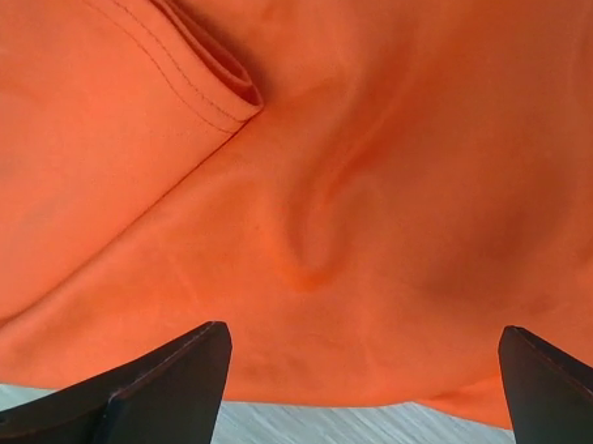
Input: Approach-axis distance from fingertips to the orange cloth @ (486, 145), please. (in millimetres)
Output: 72 millimetres
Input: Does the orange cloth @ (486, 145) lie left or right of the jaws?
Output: Right
